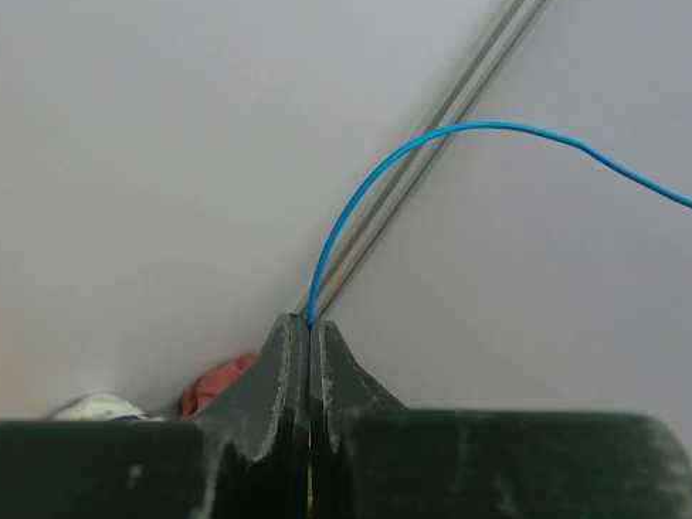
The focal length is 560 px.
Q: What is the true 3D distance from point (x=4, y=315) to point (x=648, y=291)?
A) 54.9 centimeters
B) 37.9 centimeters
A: A
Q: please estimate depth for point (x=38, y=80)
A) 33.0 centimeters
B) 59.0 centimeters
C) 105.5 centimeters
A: A
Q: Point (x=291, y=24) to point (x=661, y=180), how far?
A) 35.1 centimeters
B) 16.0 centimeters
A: A
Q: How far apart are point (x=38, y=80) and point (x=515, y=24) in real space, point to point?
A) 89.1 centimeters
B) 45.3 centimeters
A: B
